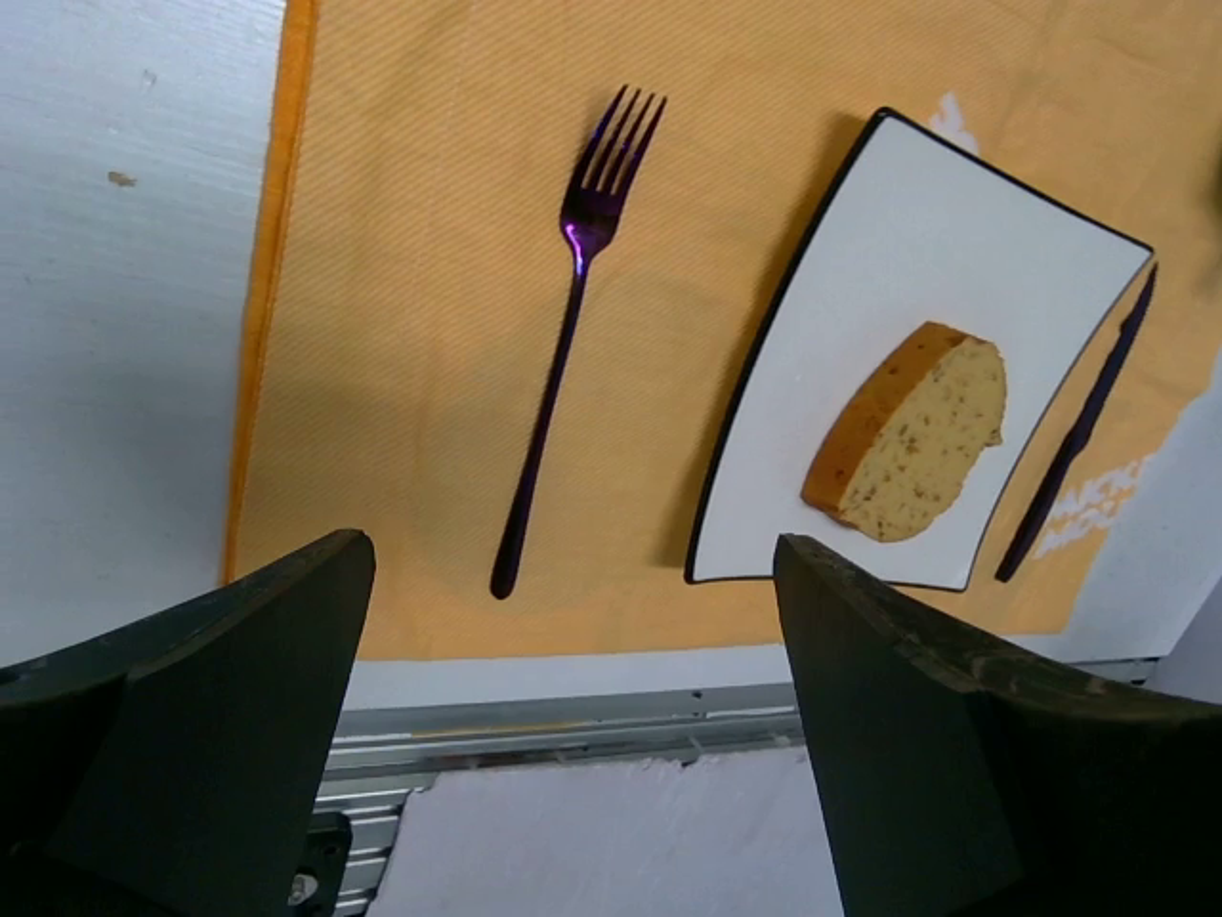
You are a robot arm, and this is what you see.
<question>Is the breadth of the bread smaller than 200 mm? Return a boolean.</question>
<answer>true</answer>
<question>Which is at less depth: the white square plate or the purple fork?</question>
<answer>the purple fork</answer>
<question>Distance of the bread from the lens? Answer in mm.</question>
<answer>362 mm</answer>
